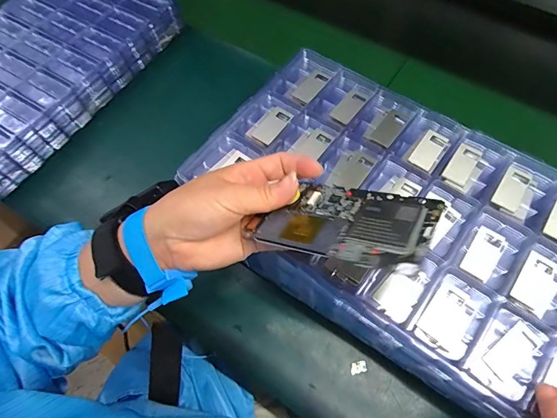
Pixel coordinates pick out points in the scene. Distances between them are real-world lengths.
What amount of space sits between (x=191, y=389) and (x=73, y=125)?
0.365 metres

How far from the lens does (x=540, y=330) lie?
0.884 feet

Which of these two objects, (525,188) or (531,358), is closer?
(531,358)

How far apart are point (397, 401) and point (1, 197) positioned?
500 millimetres

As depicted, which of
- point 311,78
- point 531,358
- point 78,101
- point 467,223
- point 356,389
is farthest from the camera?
point 78,101

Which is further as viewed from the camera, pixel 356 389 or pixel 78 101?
pixel 78 101

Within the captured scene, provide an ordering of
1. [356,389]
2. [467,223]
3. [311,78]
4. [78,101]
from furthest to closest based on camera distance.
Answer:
[78,101] > [311,78] > [356,389] > [467,223]

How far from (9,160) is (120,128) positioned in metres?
0.148

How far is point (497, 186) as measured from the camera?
318mm

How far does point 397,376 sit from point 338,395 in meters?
0.062

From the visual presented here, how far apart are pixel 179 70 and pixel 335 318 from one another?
1.504ft

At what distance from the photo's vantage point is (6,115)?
489 mm

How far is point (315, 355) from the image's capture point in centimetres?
37.4

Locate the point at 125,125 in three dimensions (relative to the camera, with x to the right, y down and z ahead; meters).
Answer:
(-0.224, -0.123, 0.576)

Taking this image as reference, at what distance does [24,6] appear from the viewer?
0.555 metres

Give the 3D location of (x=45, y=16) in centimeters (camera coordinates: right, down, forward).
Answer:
(-32.2, -26.9, 55.4)

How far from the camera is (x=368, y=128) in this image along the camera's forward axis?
36.1 cm

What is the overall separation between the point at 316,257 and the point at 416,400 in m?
0.179

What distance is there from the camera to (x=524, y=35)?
2.027 ft

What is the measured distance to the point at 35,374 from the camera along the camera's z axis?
305 millimetres

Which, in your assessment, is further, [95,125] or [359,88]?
[95,125]

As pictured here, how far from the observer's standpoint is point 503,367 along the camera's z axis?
0.871ft

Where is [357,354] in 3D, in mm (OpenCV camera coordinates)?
(81, 147, 373)
